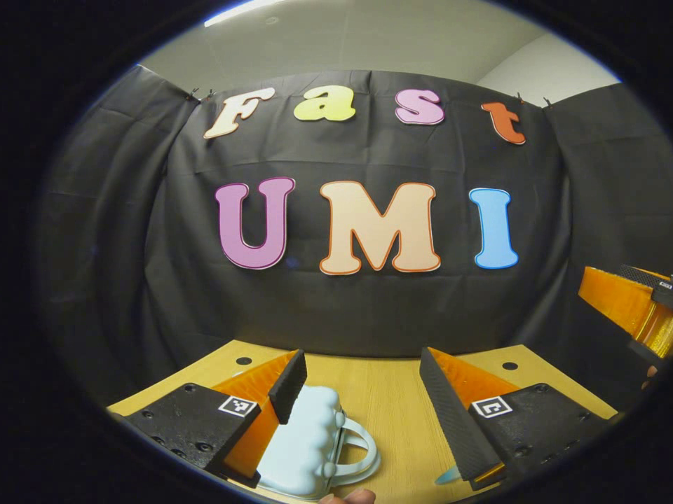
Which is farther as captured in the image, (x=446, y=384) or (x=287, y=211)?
(x=287, y=211)

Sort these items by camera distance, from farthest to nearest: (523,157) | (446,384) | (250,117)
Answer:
(250,117) > (523,157) > (446,384)

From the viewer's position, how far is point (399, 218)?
0.597 meters

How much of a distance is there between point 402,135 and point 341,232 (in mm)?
404

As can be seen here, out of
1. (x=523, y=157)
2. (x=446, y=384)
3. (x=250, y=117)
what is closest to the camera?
(x=446, y=384)

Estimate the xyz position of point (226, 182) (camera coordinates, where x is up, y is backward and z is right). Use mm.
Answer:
(273, -683, -392)

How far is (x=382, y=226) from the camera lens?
23.75 inches

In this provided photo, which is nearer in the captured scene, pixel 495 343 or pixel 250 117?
pixel 495 343

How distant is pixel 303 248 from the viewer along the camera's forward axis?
2.087 ft

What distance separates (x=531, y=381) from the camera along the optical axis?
317mm

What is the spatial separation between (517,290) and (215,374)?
3.161ft

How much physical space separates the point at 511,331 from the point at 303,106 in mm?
1180

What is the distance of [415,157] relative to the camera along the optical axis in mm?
598

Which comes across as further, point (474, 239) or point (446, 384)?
point (474, 239)

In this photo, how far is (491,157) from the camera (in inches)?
22.09

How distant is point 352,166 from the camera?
24.54 inches

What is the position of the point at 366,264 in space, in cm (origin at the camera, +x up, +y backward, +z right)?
(-3.8, -61.1, 8.3)

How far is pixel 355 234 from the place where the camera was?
0.615 metres

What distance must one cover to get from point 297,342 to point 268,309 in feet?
0.498

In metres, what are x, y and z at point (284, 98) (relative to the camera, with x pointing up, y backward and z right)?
(0.678, -0.665, -0.231)

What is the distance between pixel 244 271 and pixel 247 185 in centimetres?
31.3

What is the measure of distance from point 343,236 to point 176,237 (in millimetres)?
659

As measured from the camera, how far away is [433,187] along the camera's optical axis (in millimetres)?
590
